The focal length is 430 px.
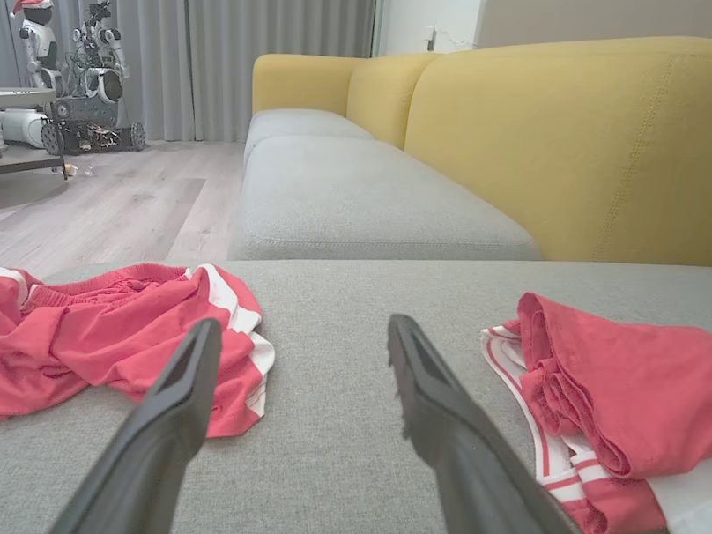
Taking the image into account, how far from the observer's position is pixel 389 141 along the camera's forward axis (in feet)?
6.225

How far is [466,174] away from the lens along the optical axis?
1.230m

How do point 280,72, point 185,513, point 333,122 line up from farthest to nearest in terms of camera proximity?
1. point 280,72
2. point 333,122
3. point 185,513

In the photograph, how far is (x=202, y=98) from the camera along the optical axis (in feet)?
11.531

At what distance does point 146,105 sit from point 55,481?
3.843 metres

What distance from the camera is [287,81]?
9.130ft

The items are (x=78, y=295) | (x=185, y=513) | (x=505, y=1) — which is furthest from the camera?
(x=505, y=1)

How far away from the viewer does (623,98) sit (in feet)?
2.434

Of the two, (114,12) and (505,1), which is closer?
(505,1)

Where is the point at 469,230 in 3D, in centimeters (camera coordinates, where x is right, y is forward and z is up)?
(20.0, 80.9, 6.4)

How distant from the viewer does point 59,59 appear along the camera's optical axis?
2.993 metres

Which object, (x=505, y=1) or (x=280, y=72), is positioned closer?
(x=505, y=1)

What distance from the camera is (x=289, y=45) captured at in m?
3.505

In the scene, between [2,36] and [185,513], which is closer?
[185,513]

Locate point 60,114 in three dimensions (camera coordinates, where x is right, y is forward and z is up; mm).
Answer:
(-2000, 2724, 1050)

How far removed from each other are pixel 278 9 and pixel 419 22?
4.704 feet

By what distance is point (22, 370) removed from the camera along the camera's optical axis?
27.0 centimetres

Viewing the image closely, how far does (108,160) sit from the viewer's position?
266.3cm

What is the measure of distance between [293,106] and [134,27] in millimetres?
1577

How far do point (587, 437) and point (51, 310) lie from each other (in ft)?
1.206

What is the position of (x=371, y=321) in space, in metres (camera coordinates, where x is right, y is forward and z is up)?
(0.013, 0.400, -0.050)

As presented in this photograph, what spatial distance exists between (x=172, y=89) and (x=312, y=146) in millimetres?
2716

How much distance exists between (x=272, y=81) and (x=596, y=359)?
9.362ft
